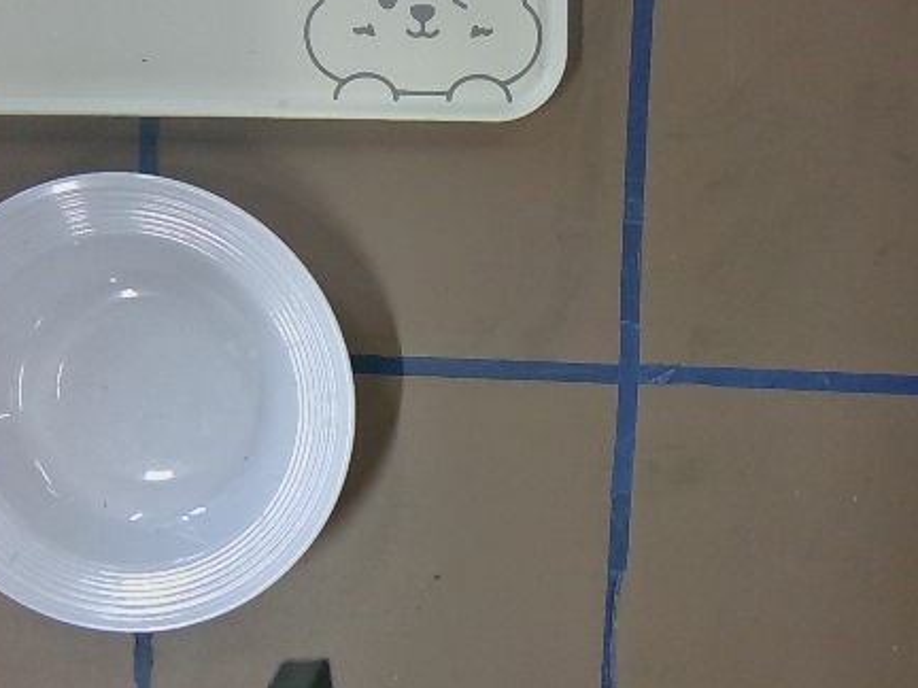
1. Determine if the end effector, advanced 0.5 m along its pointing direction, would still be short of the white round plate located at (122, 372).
No
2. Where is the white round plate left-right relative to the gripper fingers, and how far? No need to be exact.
0.23 m left
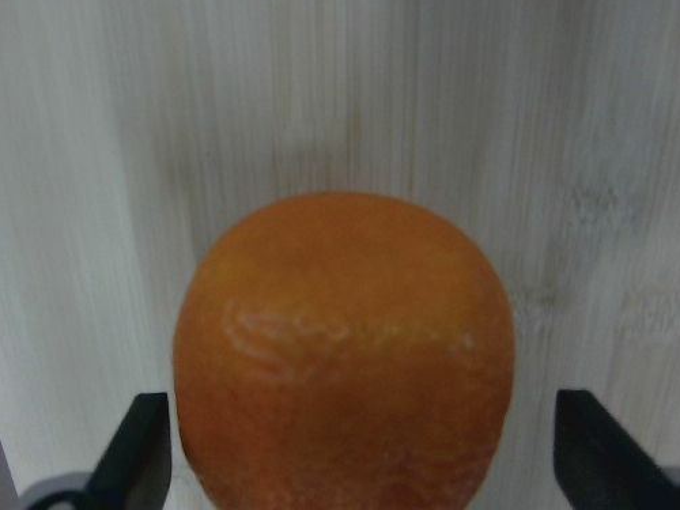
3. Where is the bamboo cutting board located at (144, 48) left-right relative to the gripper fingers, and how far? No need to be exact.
0.05 m left
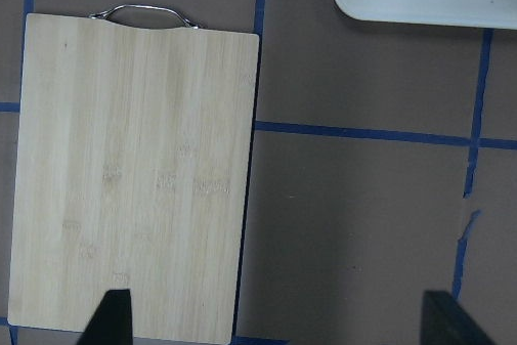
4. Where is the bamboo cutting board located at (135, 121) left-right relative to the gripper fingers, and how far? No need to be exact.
0.12 m left
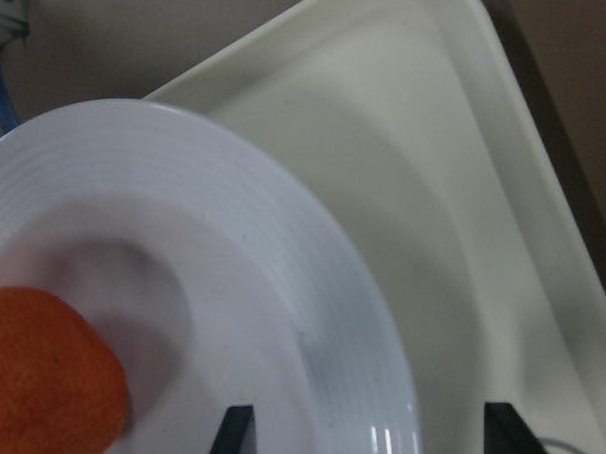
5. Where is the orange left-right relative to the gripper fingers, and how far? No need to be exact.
0.11 m left
